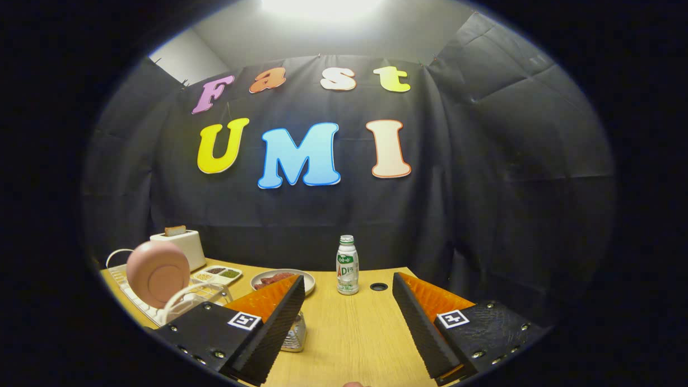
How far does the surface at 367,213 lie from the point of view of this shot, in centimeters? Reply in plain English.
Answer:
From the lens, the surface at 367,213 is about 69.6 centimeters away.
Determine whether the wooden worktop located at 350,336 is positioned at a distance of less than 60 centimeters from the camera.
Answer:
yes
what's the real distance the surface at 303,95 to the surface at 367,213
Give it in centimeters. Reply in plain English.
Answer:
distance from the surface at 303,95 to the surface at 367,213 is roughly 69.9 centimeters
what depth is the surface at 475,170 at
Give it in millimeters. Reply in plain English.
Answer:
The camera sees the surface at 475,170 at a depth of 591 millimeters.
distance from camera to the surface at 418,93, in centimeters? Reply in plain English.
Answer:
In this image, the depth of the surface at 418,93 is roughly 76.2 centimeters.
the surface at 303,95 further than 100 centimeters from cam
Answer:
no
